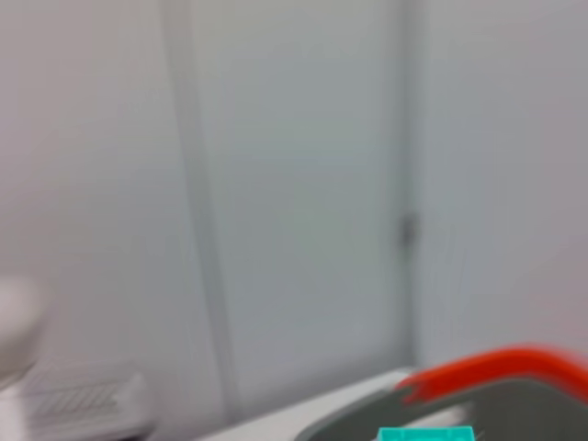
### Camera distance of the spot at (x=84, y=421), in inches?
26.6 inches.

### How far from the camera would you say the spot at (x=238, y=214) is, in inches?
25.8 inches.

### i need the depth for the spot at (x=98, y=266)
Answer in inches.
24.5 inches.

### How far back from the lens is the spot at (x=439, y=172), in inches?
27.0 inches.

